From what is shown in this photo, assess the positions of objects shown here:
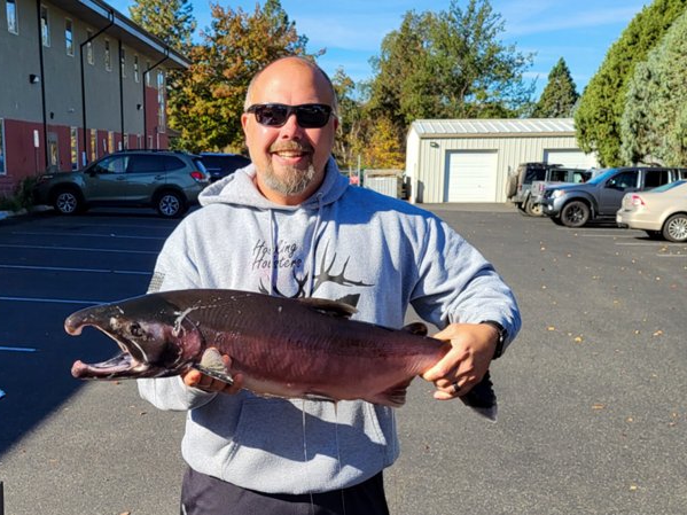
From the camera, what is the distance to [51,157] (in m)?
22.5

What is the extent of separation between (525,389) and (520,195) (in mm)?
20819

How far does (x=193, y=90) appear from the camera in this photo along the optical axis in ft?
134

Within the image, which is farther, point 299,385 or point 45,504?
point 45,504

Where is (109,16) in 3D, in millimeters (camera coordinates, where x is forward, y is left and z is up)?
(25171, 9336, 9620)

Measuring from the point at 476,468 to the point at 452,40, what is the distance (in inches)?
2176

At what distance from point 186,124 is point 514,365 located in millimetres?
39706

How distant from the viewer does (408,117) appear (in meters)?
56.2

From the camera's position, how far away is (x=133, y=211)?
20.5 meters

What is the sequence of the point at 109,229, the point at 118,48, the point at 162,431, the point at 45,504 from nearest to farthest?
the point at 45,504 < the point at 162,431 < the point at 109,229 < the point at 118,48

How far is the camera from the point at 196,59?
4133 centimetres

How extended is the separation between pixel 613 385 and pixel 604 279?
5.88m

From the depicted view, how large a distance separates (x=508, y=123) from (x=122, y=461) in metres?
34.7

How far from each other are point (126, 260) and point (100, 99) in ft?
62.5

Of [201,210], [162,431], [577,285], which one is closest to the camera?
[201,210]

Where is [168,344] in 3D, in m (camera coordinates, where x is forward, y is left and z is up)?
(1.55, 0.43, -0.21)

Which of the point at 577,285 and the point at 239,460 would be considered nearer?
the point at 239,460

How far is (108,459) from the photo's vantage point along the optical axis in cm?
402

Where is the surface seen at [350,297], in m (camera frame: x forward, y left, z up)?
(1.81, -0.02, -0.11)

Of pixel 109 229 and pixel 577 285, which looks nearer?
pixel 577 285

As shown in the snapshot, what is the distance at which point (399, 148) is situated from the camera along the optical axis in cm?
5575

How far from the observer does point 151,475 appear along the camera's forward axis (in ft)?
12.6

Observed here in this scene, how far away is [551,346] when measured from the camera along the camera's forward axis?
6.87 m
